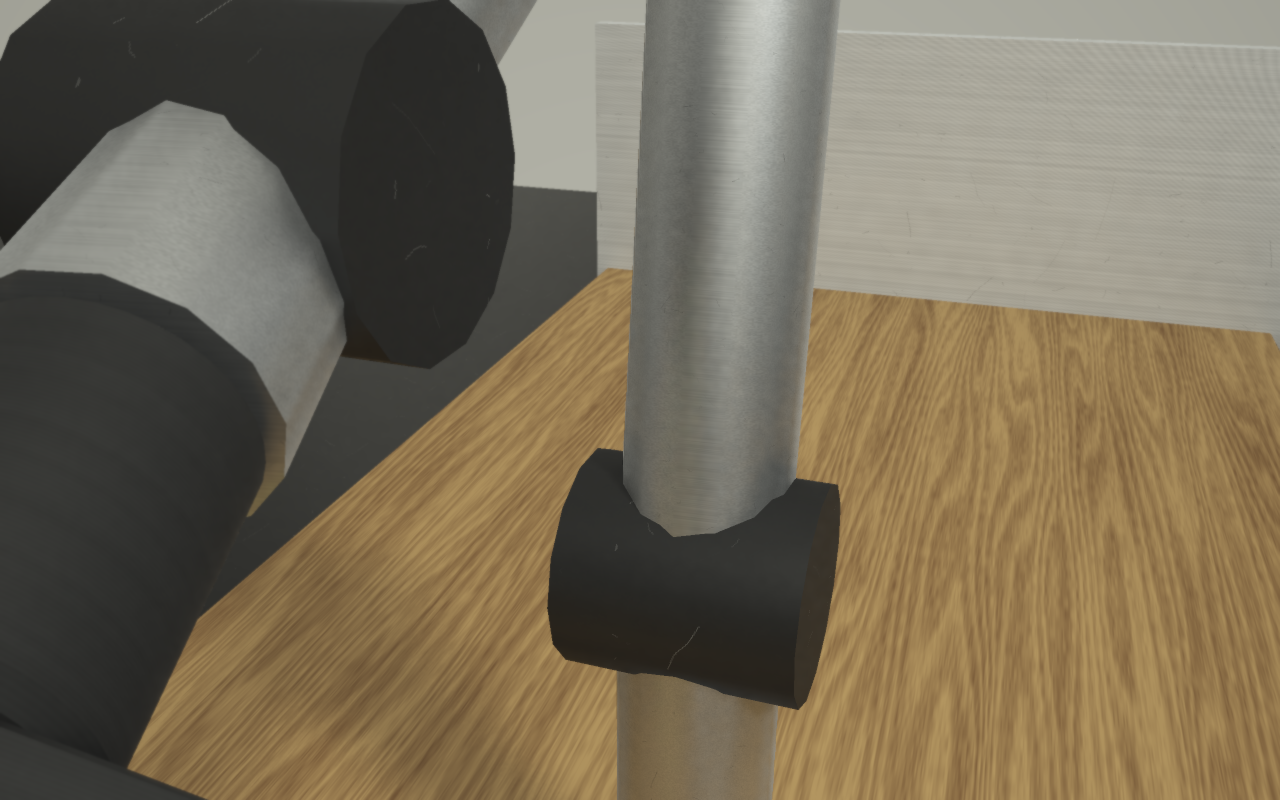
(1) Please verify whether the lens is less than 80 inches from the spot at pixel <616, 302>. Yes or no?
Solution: Yes
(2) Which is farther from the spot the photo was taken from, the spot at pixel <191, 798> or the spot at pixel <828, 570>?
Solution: The spot at pixel <828, 570>
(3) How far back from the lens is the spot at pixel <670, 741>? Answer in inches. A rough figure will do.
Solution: ~14 inches
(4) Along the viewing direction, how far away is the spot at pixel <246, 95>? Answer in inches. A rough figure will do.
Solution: ~7 inches
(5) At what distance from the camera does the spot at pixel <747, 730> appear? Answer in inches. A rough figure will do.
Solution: ~14 inches
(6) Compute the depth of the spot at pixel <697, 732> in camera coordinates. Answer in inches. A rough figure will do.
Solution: ~14 inches
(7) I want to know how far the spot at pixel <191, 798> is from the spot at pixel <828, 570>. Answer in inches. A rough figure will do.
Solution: ~10 inches
